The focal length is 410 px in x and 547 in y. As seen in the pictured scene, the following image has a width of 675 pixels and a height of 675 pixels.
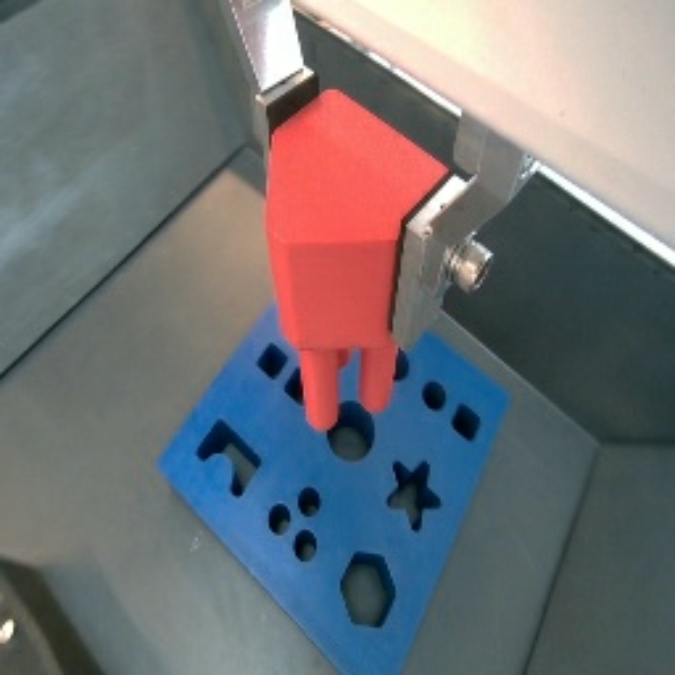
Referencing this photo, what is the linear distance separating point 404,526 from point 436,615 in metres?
0.077

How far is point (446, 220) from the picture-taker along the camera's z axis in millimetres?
104

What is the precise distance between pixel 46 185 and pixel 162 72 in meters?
0.169

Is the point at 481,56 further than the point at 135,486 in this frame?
No

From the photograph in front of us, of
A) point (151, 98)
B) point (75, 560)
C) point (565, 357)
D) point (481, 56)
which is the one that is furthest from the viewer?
point (151, 98)

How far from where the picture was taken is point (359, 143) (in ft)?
0.426

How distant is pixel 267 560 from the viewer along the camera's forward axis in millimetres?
323

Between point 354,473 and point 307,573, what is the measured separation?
72mm

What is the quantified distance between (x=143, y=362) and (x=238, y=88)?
295 mm

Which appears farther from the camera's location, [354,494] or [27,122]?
[27,122]

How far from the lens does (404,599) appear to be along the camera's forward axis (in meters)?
0.316

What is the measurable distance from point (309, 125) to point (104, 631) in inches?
14.47

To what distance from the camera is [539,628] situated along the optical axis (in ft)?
1.170

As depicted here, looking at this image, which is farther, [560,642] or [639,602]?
[560,642]

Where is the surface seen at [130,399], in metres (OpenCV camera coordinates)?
(-0.206, 0.048, 0.423)

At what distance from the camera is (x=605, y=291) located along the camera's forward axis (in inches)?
13.92

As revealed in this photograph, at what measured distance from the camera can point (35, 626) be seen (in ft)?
0.968

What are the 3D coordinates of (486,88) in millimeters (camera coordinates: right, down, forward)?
(27, -32, 70)

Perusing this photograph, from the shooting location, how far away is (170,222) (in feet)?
1.678

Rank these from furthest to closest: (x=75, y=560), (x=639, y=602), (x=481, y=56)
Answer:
(x=75, y=560)
(x=639, y=602)
(x=481, y=56)

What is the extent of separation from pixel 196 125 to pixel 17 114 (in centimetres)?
18.8

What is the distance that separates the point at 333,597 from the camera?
1.033ft

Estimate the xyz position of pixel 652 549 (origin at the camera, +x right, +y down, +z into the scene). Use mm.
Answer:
(261, 129, 329)
